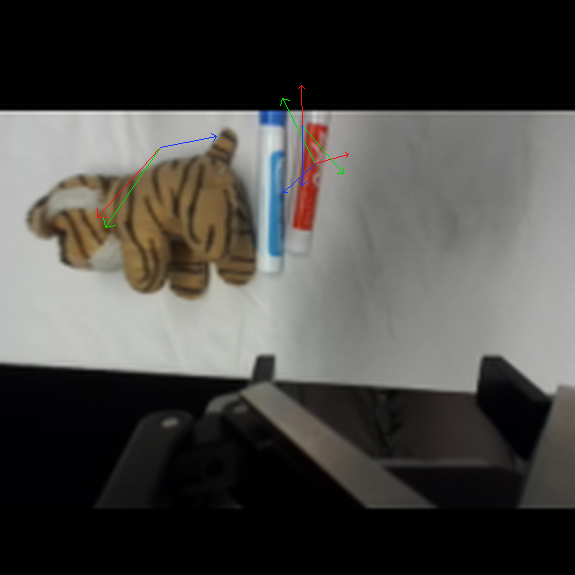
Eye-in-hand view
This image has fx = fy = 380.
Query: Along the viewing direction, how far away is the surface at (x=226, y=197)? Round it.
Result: 9 inches
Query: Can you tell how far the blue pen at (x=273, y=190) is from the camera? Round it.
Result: 10 inches
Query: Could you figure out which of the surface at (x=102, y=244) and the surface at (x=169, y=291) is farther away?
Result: the surface at (x=169, y=291)
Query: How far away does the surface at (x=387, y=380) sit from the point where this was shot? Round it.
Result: 12 inches
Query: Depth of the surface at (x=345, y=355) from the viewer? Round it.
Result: 12 inches
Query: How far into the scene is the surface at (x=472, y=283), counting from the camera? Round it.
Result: 11 inches
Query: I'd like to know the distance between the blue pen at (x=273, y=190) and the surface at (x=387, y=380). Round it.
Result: 7 inches
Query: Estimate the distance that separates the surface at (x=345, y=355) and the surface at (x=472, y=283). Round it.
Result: 4 inches
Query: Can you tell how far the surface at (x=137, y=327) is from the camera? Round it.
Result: 12 inches
